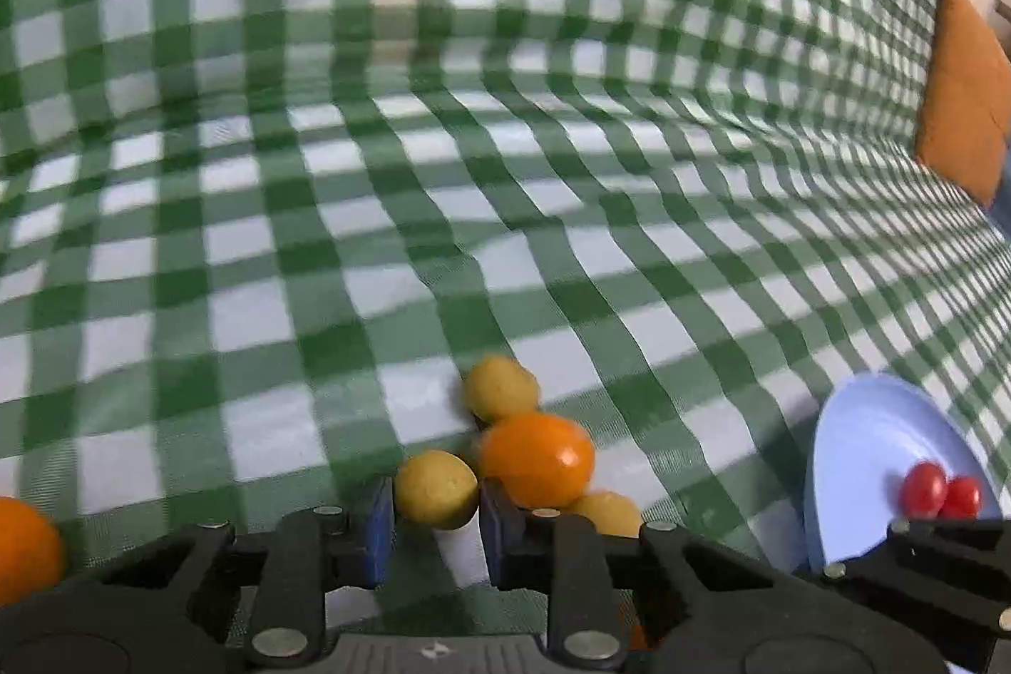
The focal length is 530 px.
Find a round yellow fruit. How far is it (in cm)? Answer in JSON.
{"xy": [435, 483], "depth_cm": 14.7}
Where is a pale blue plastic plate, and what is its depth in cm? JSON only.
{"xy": [879, 423], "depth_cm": 22.7}
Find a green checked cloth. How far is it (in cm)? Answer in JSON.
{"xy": [293, 152], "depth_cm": 30.2}
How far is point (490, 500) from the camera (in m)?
0.126
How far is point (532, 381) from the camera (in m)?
0.207
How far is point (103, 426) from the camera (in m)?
0.174
